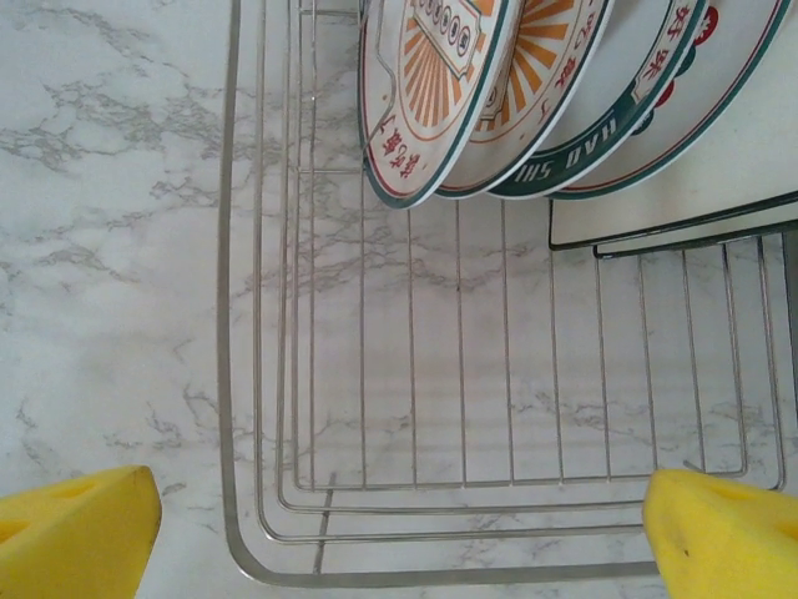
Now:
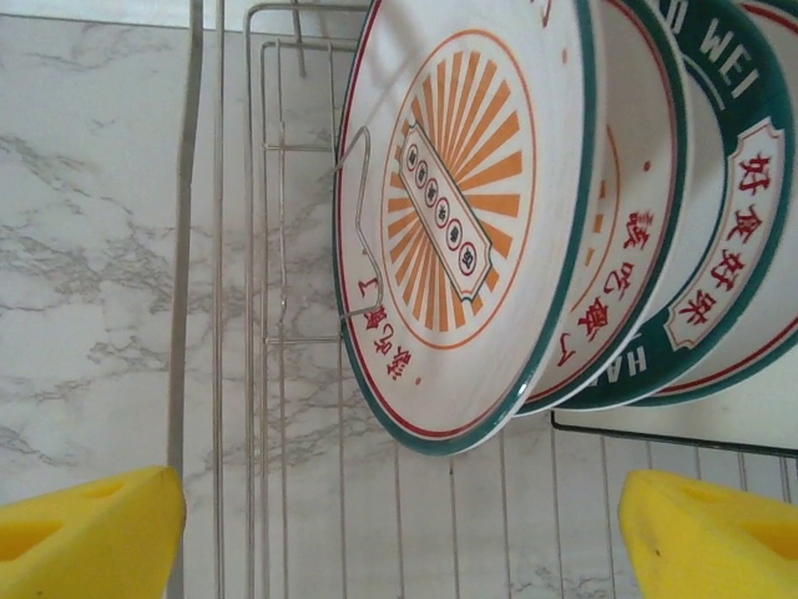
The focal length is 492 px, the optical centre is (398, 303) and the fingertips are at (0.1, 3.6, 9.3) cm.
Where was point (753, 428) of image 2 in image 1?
[717, 198]
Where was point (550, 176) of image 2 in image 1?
out of view
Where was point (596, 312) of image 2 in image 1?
[568, 69]
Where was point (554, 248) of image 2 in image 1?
out of view
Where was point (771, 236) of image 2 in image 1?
out of view
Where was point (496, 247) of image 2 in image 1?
[484, 13]
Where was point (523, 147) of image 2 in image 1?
out of view
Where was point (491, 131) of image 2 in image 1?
out of view
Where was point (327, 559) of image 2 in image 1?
[347, 372]
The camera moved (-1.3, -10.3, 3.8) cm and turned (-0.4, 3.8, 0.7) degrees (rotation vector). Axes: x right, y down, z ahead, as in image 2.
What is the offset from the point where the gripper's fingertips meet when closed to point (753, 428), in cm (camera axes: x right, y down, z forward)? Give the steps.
Match in image 1: (717, 198)
Lens distortion: small
Without the rotation = (717, 198) rotated by (0.4, -3.8, -0.7) degrees = (672, 195)
Parallax in y = 195 - 428 = -233 px
Pixels from centre = 195 - 303 = -108 px
Depth = (focal length * move down - pixels from centre * move ahead) / parallax = (492 * (-10.3) - (-108) * 3.8) / (-233) = (-5067.6 - (-410.4)) / (-233) = -4657.2 / (-233) = 20.0 cm
Right of the camera ≈ 14.6 cm
Down from the camera ≈ 5.1 cm
From the fingertips = (right, down, depth) - fingertips = (14.6, 5.1, 20.0) - (0.1, 3.6, 9.3) = (14.5, 1.5, 10.7) cm
Between the fingers? no
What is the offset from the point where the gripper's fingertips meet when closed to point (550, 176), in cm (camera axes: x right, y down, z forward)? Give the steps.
Match in image 1: out of view, so can't triangulate
Depth by eye ≈ 13.6 cm
Right of the camera = (x - centre x) * depth / focal length = (550 - 398) * 13.6 / 492 = 4.2 cm
Down from the camera = (y - centre y) * depth / focal length = (176 - 303) * 13.6 / 492 = -3.5 cm
From the fingertips = (right, down, depth) - fingertips = (4.2, -3.5, 13.6) - (0.1, 3.6, 9.3) = (4.1, -7.1, 4.3) cm
Between the fingers? no
